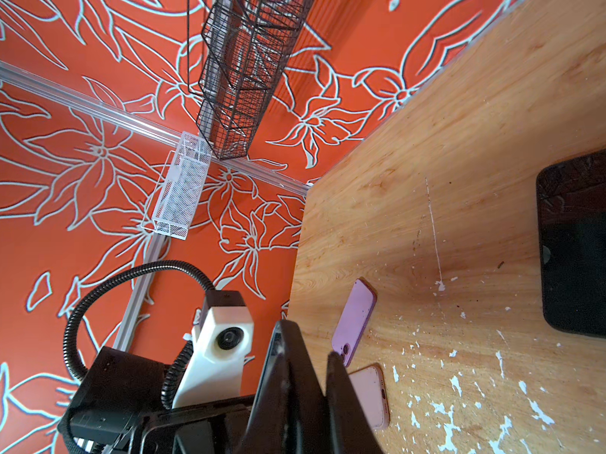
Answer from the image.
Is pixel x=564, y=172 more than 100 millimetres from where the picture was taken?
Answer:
yes
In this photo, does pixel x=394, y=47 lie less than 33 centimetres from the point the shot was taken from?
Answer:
no
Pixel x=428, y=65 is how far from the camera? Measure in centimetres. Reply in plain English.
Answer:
The z-distance from the camera to pixel x=428, y=65 is 47.9 centimetres.
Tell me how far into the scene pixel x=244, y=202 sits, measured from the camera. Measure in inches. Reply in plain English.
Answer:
The distance between the lens and pixel x=244, y=202 is 35.4 inches.
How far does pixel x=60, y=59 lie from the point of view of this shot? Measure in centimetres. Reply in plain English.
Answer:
Looking through the camera, pixel x=60, y=59 is about 62.9 centimetres away.
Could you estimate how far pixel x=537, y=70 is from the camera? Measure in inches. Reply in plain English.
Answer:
From the lens, pixel x=537, y=70 is about 11.7 inches away.
